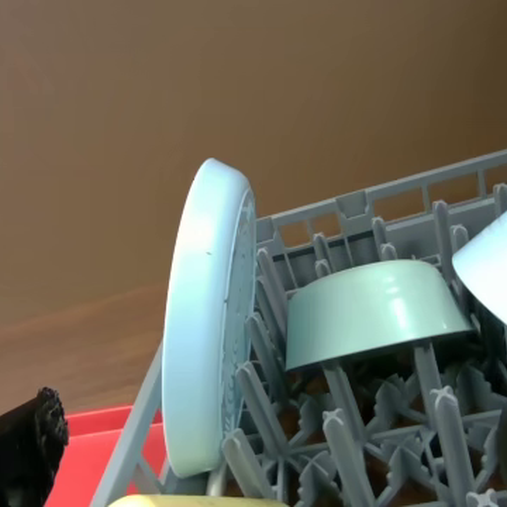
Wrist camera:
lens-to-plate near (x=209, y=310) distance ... 0.209 m
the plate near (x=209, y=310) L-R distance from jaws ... 0.033 m to the left
